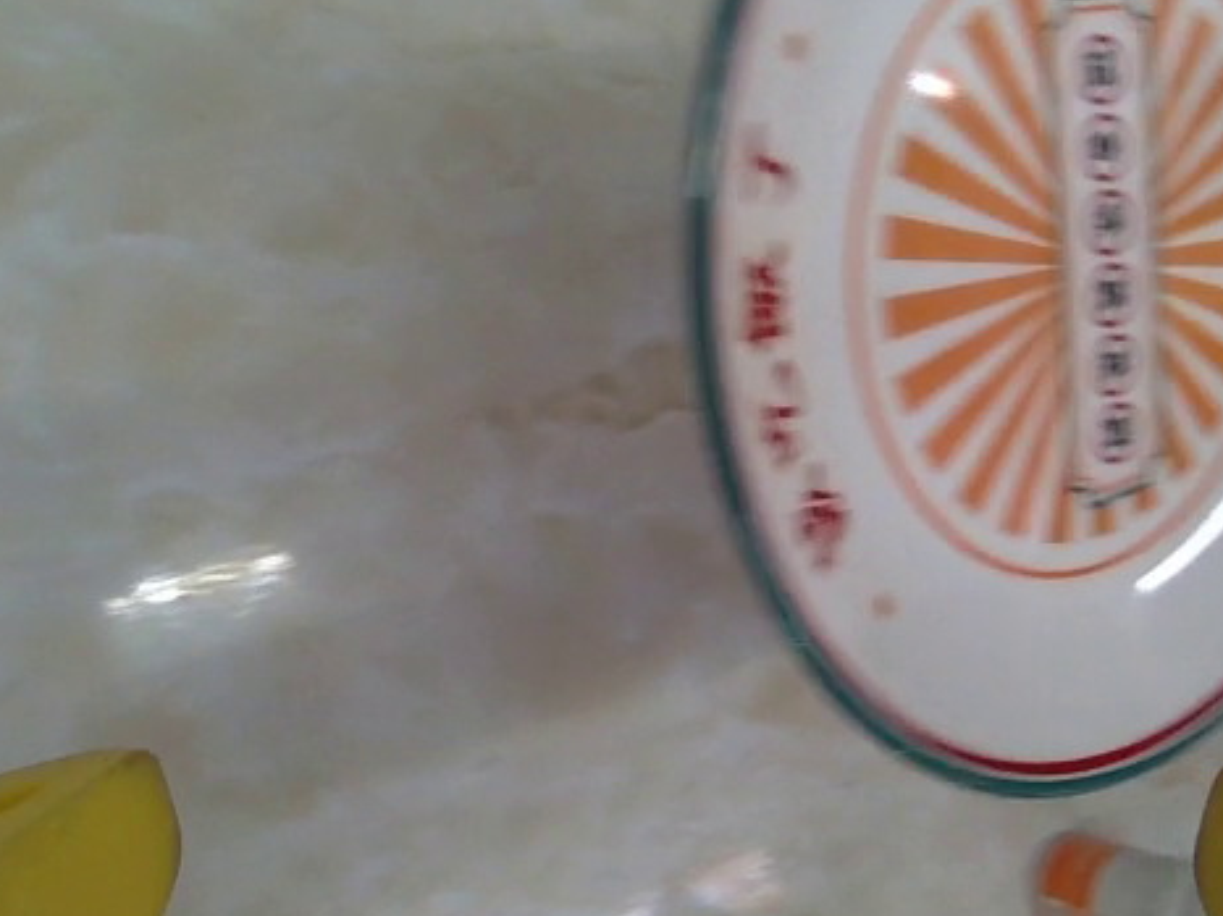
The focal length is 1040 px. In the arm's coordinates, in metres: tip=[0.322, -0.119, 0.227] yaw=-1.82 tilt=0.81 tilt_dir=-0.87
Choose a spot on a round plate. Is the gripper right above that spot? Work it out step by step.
Round plate: at (1058, 56)
Spot straight below the gripper: (270, 678)
Gap right in the picture: about 0.093 m
Gap up in the picture: about 0.116 m
Picture right, in the arm's axes = (cos(yaw), sin(yaw)) = (cos(-1.82), sin(-1.82)) = (-0.247, -0.969)
Picture up, in the arm's axes = (-sin(yaw), cos(yaw)) = (0.969, -0.247)
Move = gap right * picture right + gap up * picture up = 0.093 * (-0.247, -0.969) + 0.116 * (0.969, -0.247) = (0.089, -0.119) m
Goal = tip + move = (0.322, -0.119) + (0.089, -0.119) = (0.411, -0.238) m
Distance to move = sqrt(0.089^2 + (-0.119)^2) = 0.149 m
Lined up (within 0.02 m)? 0.149 >= 0.02, so no
